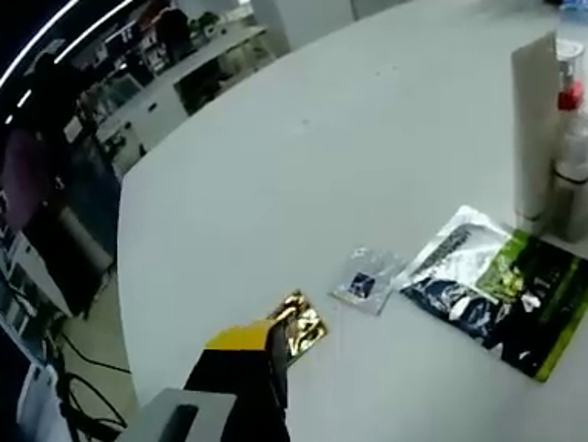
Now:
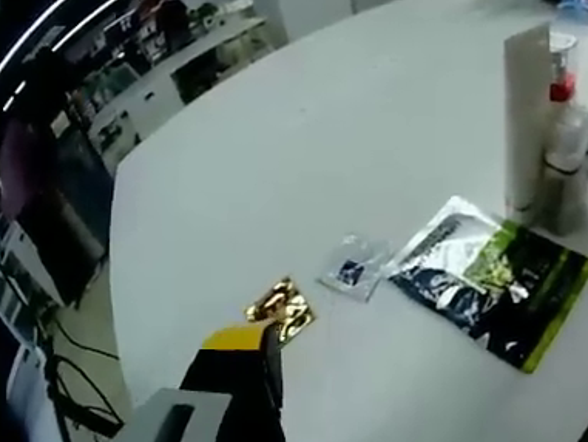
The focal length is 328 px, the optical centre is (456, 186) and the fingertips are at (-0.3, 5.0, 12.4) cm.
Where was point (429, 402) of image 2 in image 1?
[443, 413]
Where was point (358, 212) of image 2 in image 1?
[367, 224]
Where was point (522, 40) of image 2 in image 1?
[530, 51]
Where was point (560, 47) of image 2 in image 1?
[568, 55]
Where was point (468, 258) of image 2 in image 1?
[479, 269]
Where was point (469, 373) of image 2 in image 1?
[482, 382]
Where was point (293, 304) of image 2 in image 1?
[305, 318]
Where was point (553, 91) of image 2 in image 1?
[561, 100]
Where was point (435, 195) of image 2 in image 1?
[444, 205]
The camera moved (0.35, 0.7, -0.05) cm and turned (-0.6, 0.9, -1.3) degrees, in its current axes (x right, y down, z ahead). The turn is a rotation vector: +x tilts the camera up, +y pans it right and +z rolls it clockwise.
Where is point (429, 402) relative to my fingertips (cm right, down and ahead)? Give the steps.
Match in image 1: (443, 413)
Lens distortion: too large to triangulate
Depth ≈ 20.1 cm
Right of the camera ≈ -2.0 cm
Down from the camera ≈ 15.8 cm
Offset = (right, down, depth) - fingertips = (-2.0, 15.8, 20.1) - (-0.3, 5.0, 12.4) = (-1.7, 10.8, 7.7) cm
Between the fingers? no
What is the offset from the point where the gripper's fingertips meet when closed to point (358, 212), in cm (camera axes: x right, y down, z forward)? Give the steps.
Match in image 1: (367, 224)
Lens distortion: small
Without the rotation = (367, 224) rotated by (0.6, -0.9, 1.3) degrees = (361, 219)
Shift in y = 219 - 212 = 7 px, too small to triangulate
Depth ≈ 34.6 cm
Right of the camera ≈ -10.7 cm
Down from the camera ≈ 2.9 cm
Offset = (right, down, depth) - fingertips = (-10.7, 2.9, 34.6) - (-0.3, 5.0, 12.4) = (-10.4, -2.1, 22.2) cm
Between the fingers? no
